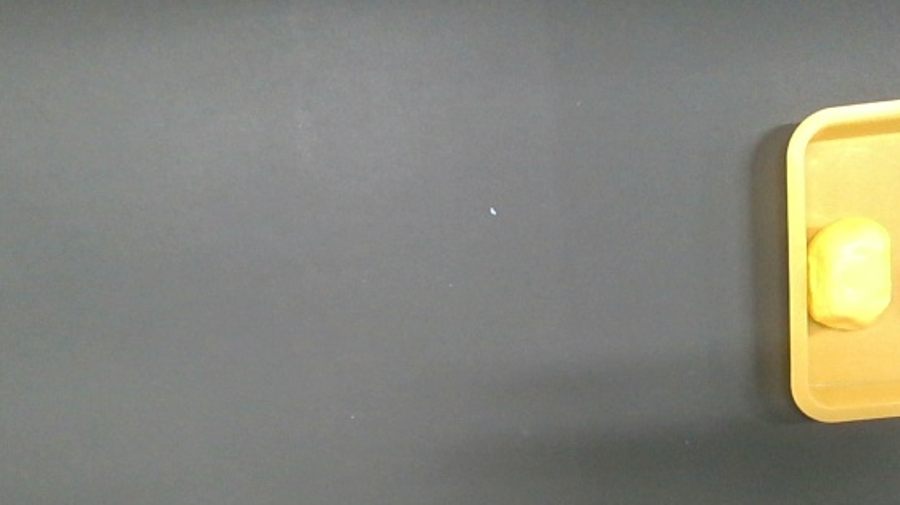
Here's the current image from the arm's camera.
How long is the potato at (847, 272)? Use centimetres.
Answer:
9
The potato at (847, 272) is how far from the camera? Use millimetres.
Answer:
492
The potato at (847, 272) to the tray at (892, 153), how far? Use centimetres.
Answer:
12
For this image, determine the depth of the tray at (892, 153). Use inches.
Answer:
21
